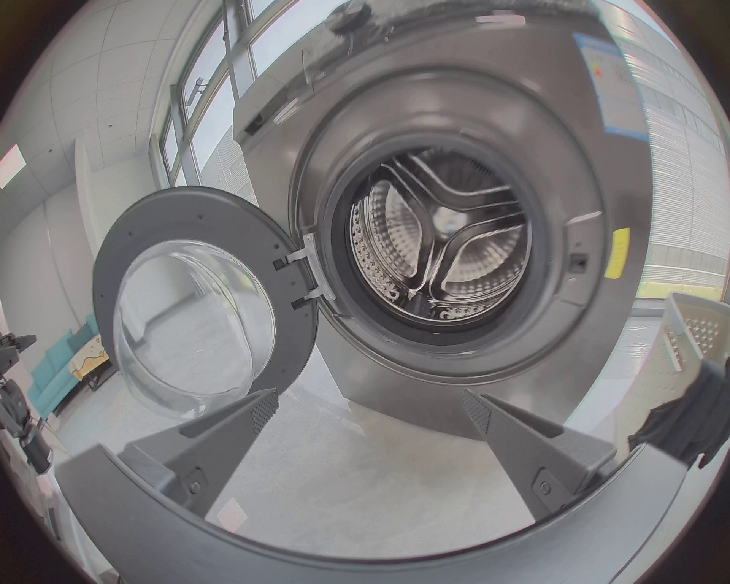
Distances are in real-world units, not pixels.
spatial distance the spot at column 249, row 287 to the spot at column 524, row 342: 415 millimeters.
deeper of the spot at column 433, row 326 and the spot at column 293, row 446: The spot at column 293, row 446.
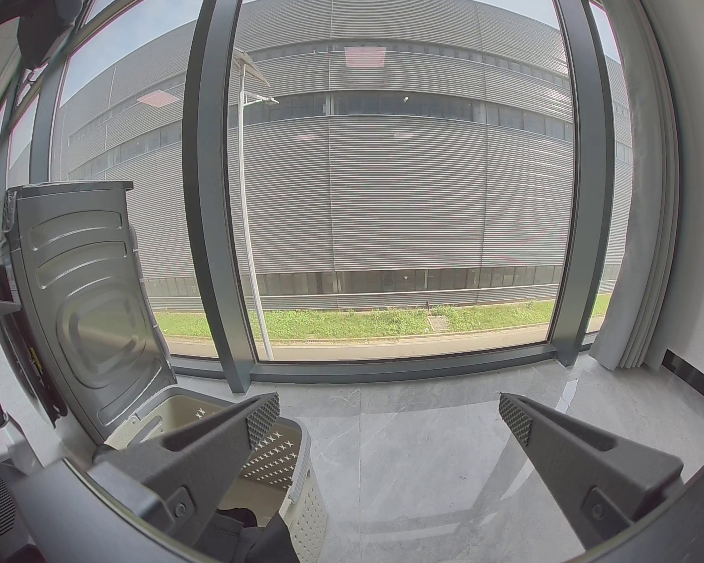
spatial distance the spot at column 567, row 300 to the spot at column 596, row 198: 472 millimeters.
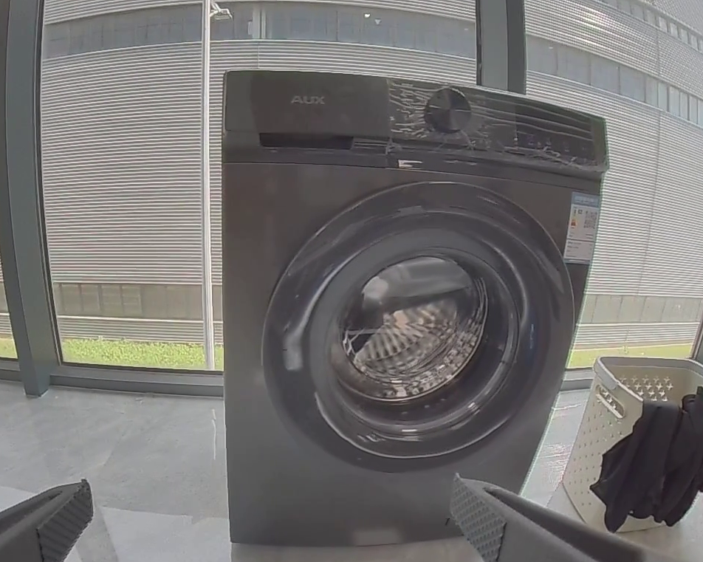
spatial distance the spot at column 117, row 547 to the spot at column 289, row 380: 534 millimeters.
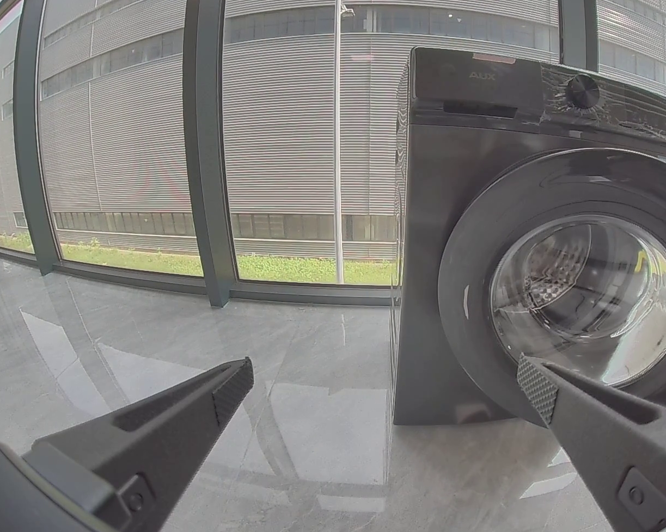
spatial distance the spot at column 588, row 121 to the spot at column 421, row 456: 787 millimeters.
